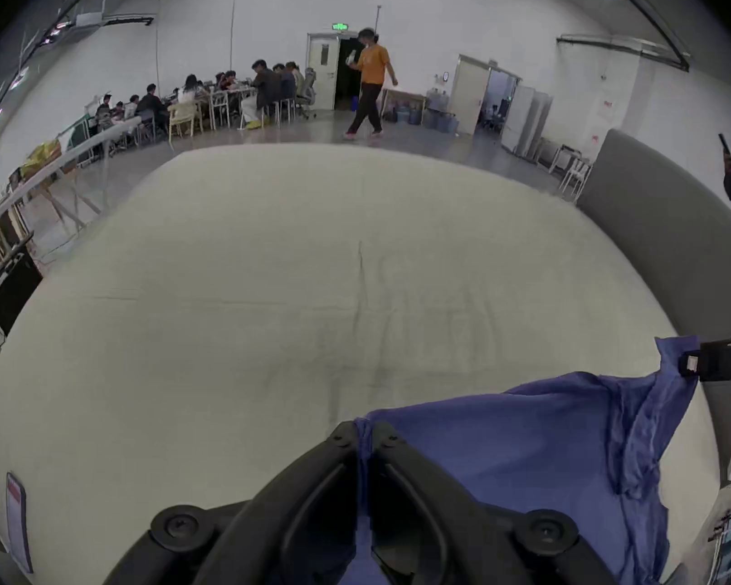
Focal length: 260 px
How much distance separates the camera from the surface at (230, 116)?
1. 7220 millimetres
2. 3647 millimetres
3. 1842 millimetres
2. 3647 millimetres
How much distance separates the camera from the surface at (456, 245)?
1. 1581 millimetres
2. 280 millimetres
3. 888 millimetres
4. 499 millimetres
4. 499 millimetres
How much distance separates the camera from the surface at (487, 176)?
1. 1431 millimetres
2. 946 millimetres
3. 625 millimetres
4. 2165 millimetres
2. 946 millimetres
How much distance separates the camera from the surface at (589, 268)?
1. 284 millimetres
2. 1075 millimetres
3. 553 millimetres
3. 553 millimetres
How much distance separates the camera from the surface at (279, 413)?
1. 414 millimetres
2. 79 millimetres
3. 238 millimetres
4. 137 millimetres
3. 238 millimetres
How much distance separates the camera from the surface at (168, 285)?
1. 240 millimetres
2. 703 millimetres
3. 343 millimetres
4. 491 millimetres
3. 343 millimetres
